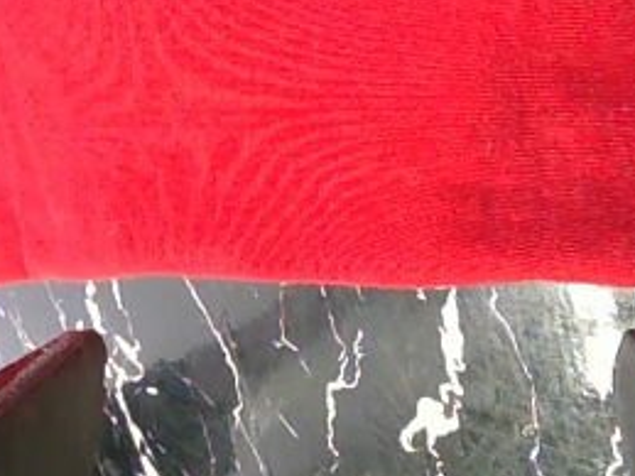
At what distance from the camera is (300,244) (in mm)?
214

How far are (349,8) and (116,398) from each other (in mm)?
207

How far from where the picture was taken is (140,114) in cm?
25.1

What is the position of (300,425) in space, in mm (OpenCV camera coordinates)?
(-4, 50, 256)

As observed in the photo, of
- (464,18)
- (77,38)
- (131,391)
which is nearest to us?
(464,18)

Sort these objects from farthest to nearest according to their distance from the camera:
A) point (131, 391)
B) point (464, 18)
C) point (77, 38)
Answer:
point (131, 391)
point (77, 38)
point (464, 18)

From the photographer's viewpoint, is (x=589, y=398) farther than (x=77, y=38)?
No

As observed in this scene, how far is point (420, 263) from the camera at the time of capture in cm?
18.5

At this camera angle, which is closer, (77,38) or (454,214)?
(454,214)

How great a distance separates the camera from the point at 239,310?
26.0cm

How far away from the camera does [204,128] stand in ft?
0.756

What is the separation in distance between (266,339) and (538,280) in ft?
0.321

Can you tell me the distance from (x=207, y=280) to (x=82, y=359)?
0.415 ft

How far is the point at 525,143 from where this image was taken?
0.160 m

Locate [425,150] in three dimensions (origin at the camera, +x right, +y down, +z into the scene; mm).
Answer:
(20, -16, 178)

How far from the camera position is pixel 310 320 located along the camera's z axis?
0.774 feet

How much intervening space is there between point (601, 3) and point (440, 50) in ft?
0.113

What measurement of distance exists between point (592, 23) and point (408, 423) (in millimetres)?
108

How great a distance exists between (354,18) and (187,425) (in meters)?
0.169

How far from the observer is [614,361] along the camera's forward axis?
167 millimetres

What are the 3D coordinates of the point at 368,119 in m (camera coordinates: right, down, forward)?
(0.010, -0.023, 0.187)

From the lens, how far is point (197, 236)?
0.804 ft
